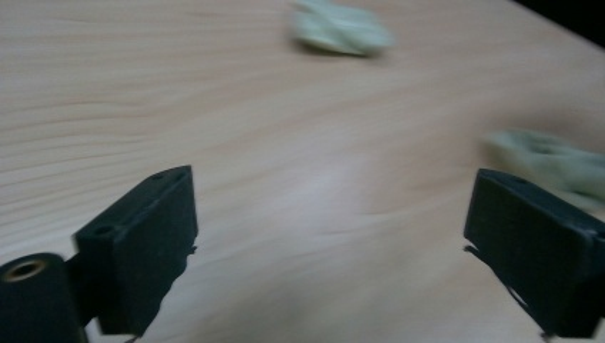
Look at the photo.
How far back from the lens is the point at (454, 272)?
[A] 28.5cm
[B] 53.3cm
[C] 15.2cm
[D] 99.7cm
[C] 15.2cm
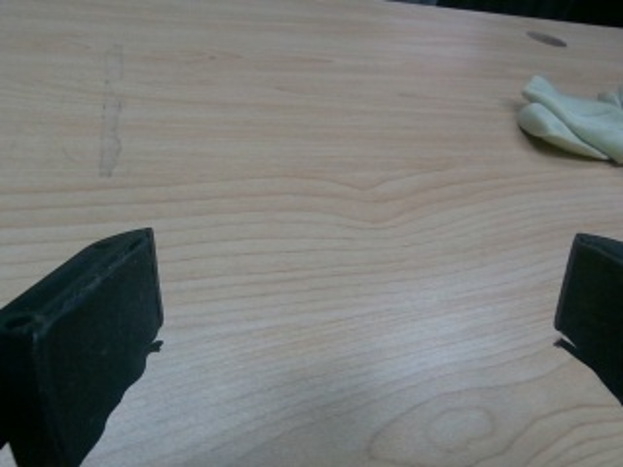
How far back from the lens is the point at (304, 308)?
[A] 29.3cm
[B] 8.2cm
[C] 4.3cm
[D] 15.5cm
[D] 15.5cm
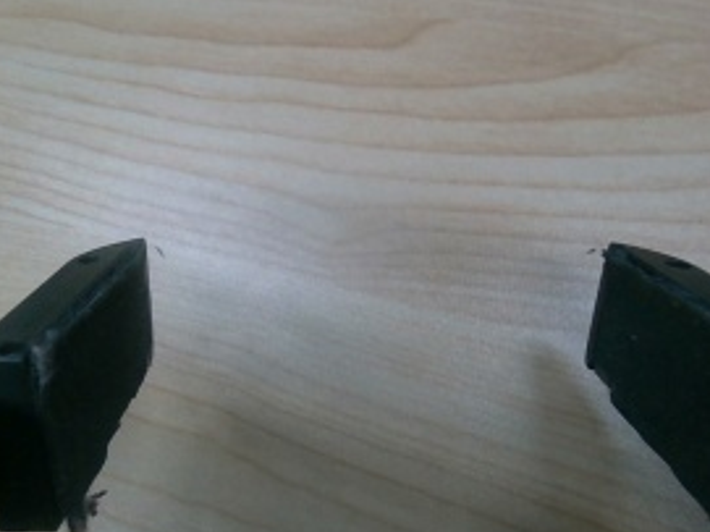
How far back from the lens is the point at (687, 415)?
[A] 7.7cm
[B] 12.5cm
[A] 7.7cm
